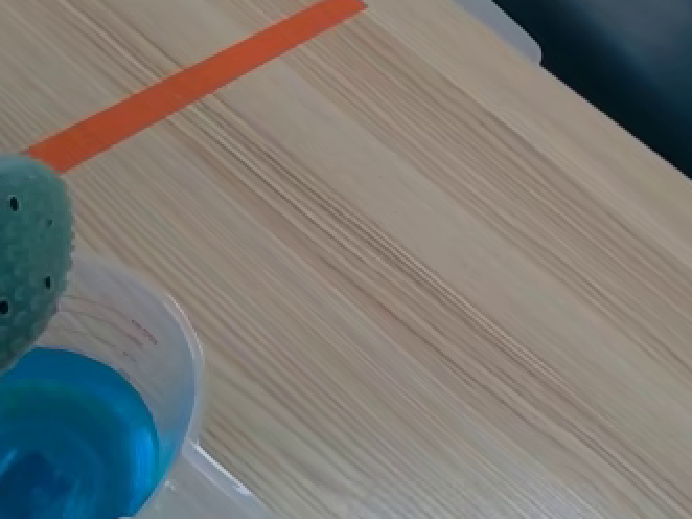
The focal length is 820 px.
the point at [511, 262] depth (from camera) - 44.2 centimeters
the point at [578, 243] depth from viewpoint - 46.3 centimeters
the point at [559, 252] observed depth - 45.6 centimeters
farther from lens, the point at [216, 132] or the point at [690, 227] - the point at [690, 227]
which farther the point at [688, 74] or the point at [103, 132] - the point at [688, 74]
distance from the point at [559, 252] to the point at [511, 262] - 3.5 centimeters
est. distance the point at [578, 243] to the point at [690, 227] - 9.5 centimeters
